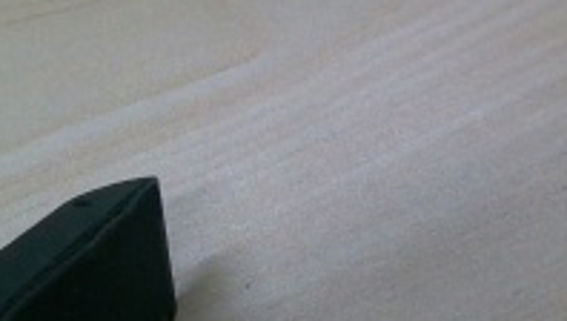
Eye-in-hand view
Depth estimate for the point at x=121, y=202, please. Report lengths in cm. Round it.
8 centimeters
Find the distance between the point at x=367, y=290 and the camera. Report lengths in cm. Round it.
10 centimeters
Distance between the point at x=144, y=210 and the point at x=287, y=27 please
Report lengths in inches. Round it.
2 inches
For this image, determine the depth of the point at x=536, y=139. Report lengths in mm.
108 millimeters
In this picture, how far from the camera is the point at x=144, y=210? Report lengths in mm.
84 millimeters
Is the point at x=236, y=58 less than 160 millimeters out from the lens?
Yes
